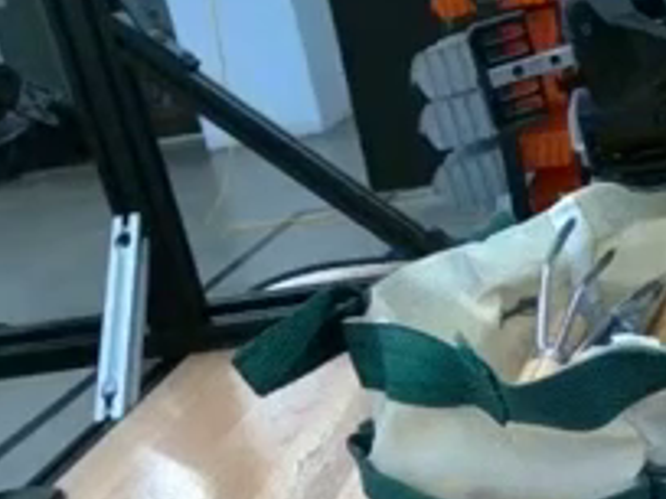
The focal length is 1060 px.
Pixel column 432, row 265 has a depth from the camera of 15.6 inches.
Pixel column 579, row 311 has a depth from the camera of 15.3 inches.
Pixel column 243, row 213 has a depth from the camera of 192.1 inches.
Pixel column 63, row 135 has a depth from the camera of 38.2 inches.
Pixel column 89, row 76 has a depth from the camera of 30.4 inches.
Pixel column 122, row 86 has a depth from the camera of 30.5 inches.
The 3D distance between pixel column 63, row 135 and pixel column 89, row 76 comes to 8.2 inches.
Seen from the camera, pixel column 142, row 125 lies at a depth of 30.8 inches.
